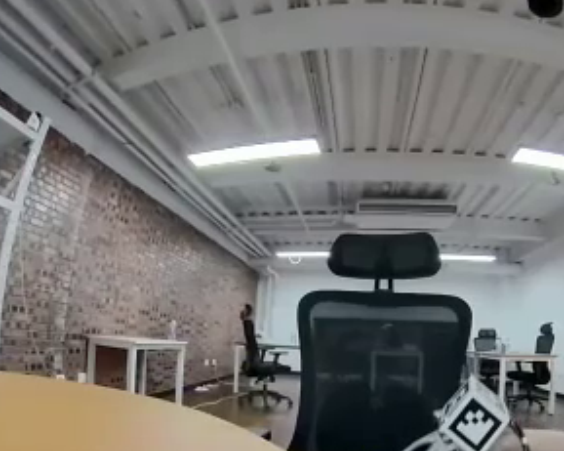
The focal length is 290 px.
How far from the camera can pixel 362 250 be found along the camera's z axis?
3.050 feet

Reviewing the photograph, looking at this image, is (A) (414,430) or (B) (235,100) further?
(B) (235,100)

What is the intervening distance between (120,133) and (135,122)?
27.2cm

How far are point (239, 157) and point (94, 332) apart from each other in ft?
6.555

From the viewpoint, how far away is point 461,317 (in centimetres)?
71.1

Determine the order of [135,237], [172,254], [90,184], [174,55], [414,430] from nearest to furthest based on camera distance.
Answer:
1. [414,430]
2. [174,55]
3. [90,184]
4. [135,237]
5. [172,254]

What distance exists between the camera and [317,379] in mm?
722

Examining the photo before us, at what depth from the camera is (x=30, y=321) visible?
1.756m

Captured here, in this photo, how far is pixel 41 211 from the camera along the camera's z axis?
6.632 feet

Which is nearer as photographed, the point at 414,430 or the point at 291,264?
the point at 414,430

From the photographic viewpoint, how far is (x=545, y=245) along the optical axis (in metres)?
3.644

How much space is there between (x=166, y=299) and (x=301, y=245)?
2342 mm

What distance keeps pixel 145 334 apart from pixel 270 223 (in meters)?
2.540

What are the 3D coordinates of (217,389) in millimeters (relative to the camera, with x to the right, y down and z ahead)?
(-904, 2136, 3483)

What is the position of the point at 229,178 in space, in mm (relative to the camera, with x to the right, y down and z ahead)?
(-604, -549, 3508)

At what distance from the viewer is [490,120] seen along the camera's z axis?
8.084ft

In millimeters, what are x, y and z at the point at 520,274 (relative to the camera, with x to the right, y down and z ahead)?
(4006, 599, 4107)

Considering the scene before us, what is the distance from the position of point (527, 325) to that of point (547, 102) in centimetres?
346.7

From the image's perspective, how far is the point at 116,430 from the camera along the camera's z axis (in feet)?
0.857

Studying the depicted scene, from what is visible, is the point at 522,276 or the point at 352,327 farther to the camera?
the point at 522,276

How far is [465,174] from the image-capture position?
295.0 centimetres

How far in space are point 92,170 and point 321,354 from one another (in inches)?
106.79

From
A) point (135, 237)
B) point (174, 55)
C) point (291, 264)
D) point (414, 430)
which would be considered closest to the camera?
point (414, 430)
